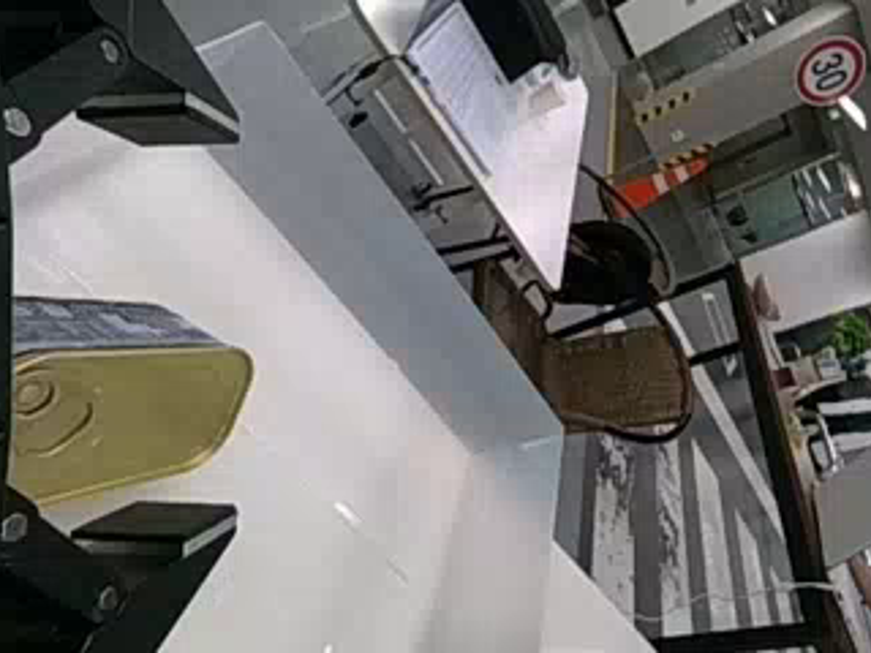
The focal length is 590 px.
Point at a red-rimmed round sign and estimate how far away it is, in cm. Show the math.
Location: (831, 72)
Endpoints: (796, 70), (864, 70)
Apparent span = 864 − 796 = 68 px
Actual span ≈ 44.0 cm
Depth = focal length × actual span ÷ apparent span = 590 × 44.0 ÷ 68 = 381.8 cm
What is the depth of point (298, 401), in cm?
35.1
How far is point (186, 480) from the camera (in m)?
0.277
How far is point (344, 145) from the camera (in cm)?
34.0
